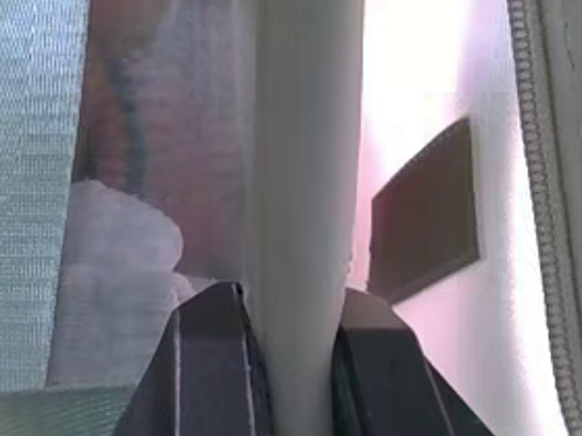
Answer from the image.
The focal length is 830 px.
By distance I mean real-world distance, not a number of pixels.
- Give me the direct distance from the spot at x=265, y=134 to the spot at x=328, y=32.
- 0.4 inches
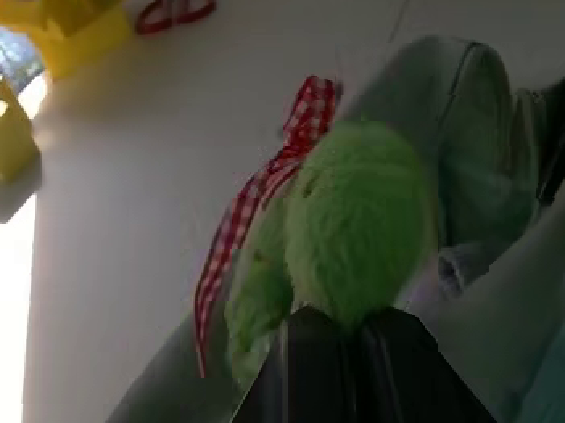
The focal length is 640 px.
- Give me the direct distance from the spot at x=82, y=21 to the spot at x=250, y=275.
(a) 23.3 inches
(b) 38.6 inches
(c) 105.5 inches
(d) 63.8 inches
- a
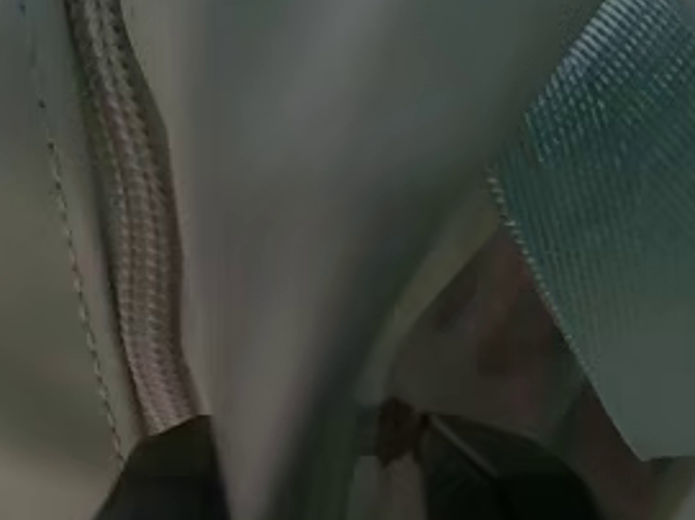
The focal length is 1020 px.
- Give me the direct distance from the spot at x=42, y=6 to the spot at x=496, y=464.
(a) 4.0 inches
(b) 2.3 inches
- b
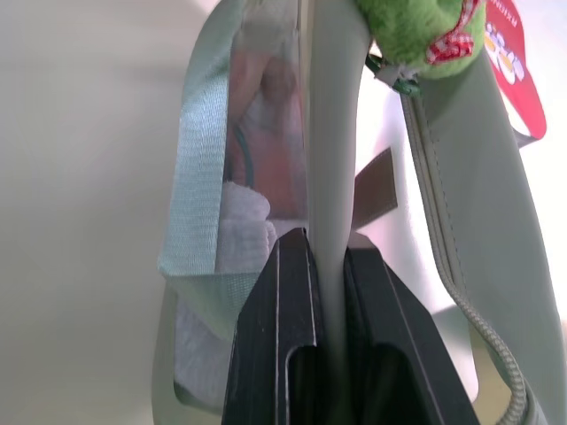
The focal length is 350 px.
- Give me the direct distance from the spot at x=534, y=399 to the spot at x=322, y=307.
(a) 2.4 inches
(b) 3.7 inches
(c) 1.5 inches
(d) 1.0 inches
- a
